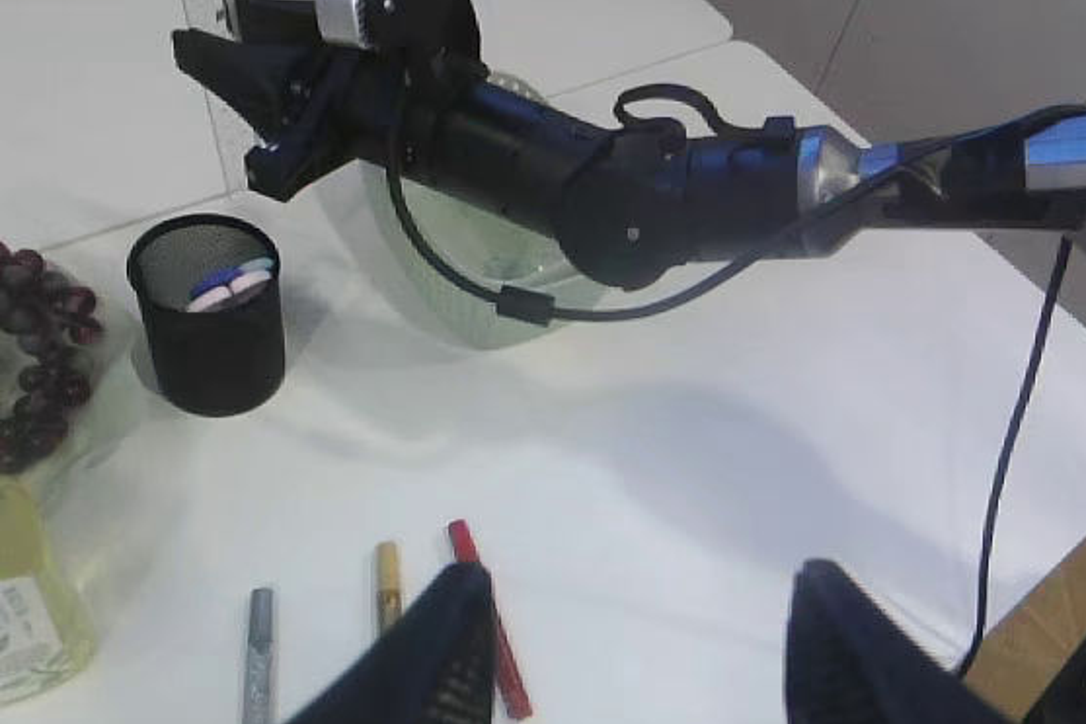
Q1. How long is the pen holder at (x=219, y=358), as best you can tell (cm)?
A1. My estimate is 12.6cm.

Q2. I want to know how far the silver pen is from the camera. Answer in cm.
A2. 53.1cm from the camera.

